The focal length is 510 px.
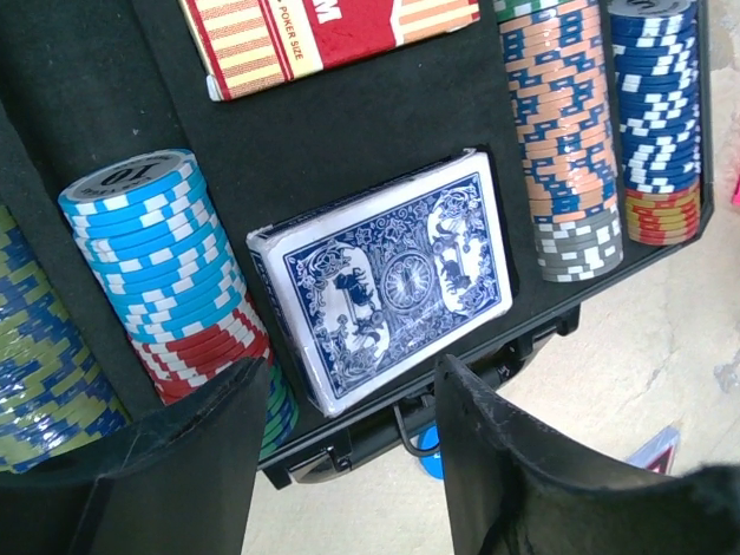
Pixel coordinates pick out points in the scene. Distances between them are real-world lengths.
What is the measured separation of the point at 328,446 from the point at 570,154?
0.484 feet

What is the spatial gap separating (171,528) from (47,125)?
0.136m

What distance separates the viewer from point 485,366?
26.4 cm

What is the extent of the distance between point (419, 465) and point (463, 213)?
16.6 centimetres

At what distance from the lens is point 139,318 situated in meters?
0.148

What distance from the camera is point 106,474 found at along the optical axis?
6.4cm

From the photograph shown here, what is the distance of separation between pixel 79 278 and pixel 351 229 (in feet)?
0.275

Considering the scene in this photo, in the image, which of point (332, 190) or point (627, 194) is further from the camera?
point (627, 194)

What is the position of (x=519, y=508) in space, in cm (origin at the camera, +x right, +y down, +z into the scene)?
(1.8, 2.7, 6.0)

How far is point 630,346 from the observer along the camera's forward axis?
0.331m

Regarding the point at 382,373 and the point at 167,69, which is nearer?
the point at 167,69

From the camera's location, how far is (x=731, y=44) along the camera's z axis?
297 millimetres

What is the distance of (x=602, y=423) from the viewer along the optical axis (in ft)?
1.117

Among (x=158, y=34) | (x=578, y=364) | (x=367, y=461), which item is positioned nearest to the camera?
(x=158, y=34)

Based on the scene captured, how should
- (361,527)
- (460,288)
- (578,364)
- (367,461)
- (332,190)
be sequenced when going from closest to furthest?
(332,190) < (460,288) < (367,461) < (361,527) < (578,364)

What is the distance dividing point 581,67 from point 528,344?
0.119 meters

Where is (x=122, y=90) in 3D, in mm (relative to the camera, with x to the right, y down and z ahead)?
(-78, -59, 161)

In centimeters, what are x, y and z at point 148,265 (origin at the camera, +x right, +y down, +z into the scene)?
(-6.1, -0.3, 14.1)

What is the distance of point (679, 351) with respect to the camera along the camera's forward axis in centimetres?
35.2

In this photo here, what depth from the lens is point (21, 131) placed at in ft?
0.460

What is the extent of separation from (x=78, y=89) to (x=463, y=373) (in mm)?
143

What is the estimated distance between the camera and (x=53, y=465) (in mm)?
71

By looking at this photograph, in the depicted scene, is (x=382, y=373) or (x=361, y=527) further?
(x=361, y=527)
